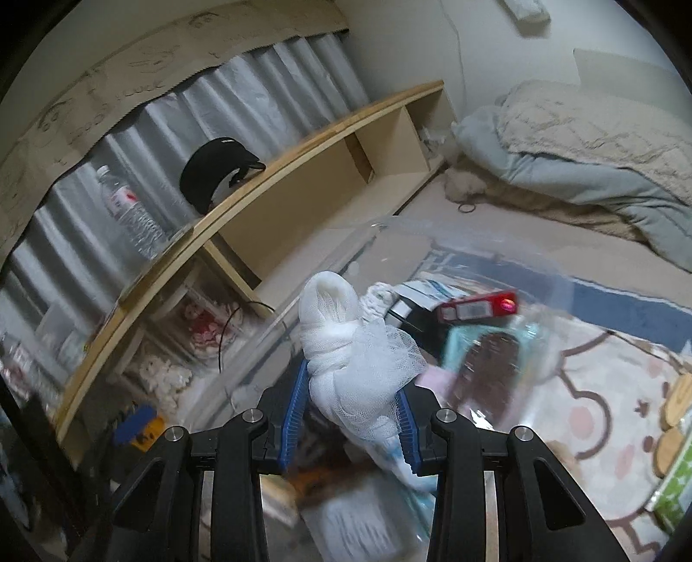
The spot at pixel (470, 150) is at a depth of 0.505 m.
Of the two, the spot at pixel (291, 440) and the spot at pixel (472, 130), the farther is the spot at pixel (472, 130).
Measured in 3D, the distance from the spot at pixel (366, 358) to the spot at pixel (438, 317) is 0.199 m.
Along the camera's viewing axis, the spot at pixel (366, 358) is 0.101 m out.
